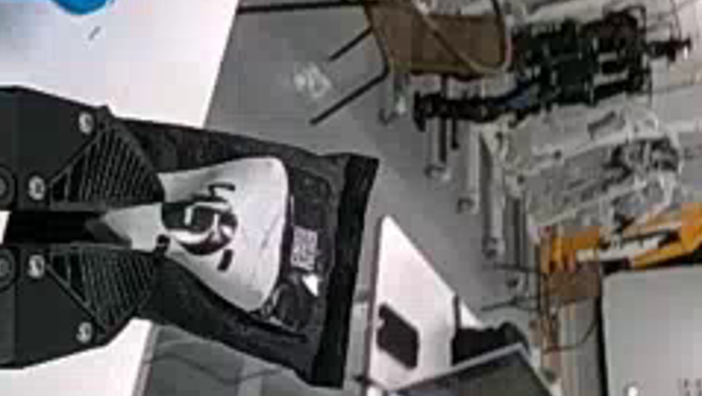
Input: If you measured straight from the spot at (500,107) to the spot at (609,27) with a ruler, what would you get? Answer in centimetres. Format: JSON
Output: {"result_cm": 65.3}
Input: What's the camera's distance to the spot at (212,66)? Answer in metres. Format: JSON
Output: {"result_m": 0.659}
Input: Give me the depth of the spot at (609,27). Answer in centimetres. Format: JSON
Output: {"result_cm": 288.5}
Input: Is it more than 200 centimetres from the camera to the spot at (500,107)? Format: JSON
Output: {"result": true}
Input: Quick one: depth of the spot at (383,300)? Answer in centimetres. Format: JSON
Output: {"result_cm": 110.3}
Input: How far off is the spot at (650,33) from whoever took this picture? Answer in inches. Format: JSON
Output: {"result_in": 120.3}
